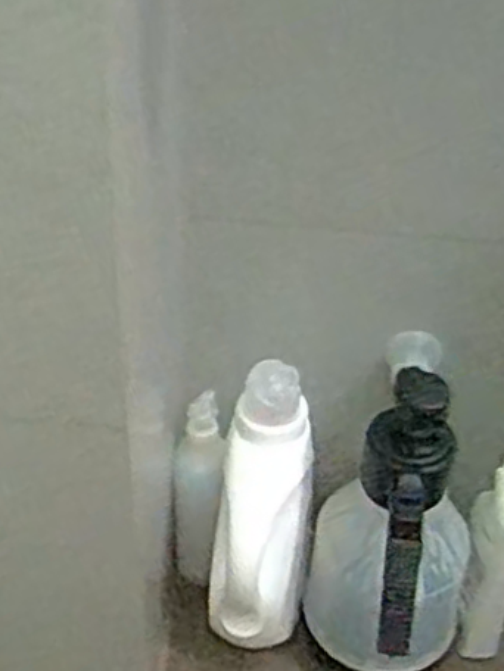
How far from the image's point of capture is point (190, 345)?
2.964ft

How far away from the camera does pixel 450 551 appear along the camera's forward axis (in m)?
0.82

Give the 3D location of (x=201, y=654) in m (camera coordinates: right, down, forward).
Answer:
(-0.046, 0.291, 0.886)

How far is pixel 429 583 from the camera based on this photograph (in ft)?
2.66

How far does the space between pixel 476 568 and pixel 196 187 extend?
0.41 meters

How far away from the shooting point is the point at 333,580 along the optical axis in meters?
0.85

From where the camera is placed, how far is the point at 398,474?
74.1 cm

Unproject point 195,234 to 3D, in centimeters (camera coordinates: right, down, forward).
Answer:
(-4.9, -8.7, 84.1)

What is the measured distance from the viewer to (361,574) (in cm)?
81.2

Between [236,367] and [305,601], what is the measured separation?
8.99 inches

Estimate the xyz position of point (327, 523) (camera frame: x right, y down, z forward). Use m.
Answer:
(0.068, 0.167, 0.861)

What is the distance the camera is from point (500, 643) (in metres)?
0.92

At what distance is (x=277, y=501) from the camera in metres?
0.83

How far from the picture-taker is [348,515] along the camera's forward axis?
2.723ft
